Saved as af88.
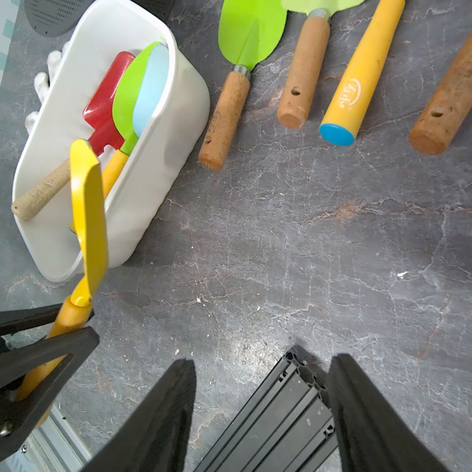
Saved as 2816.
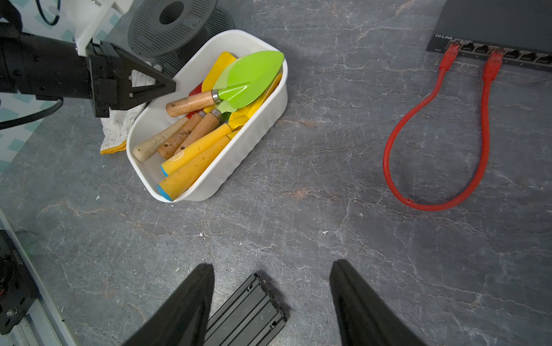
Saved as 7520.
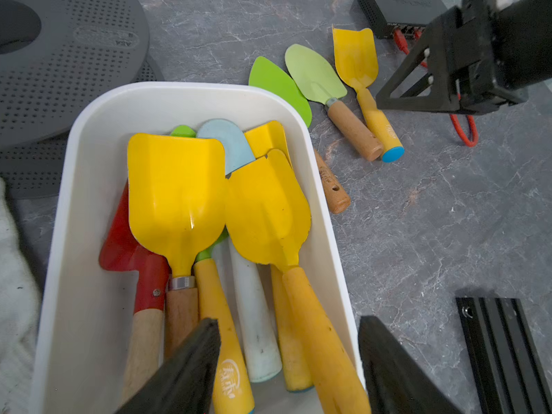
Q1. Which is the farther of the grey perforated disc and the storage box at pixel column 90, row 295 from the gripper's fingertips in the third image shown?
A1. The grey perforated disc

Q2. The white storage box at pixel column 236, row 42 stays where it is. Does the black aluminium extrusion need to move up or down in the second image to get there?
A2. Up

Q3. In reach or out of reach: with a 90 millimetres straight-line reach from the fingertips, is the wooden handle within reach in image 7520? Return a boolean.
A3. False

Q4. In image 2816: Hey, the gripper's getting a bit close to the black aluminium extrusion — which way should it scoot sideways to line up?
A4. Left

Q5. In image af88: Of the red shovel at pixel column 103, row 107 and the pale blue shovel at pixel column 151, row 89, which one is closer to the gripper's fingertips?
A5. The pale blue shovel

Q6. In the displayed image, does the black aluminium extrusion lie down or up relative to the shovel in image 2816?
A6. Down

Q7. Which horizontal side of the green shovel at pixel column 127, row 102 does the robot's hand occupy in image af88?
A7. Right

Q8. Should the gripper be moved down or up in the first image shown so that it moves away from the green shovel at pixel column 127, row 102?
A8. Down

